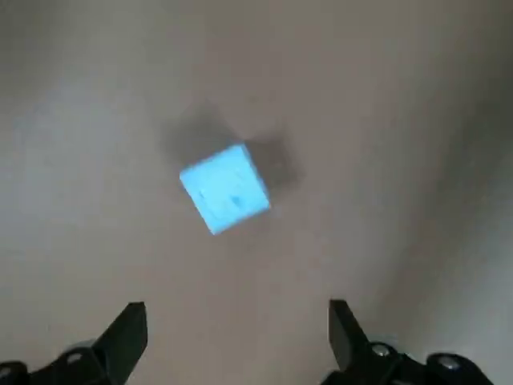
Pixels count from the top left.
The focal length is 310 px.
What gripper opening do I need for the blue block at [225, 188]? 6.2 centimeters
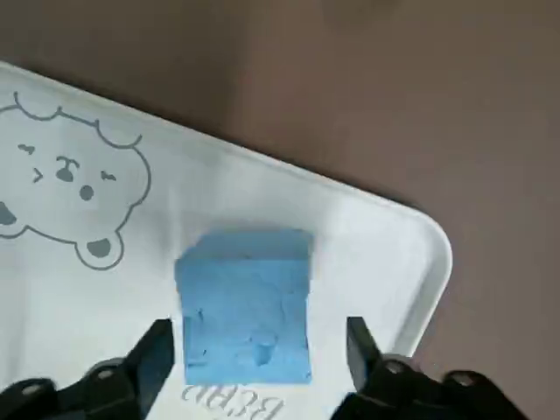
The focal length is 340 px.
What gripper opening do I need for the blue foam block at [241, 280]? 5.4 centimeters
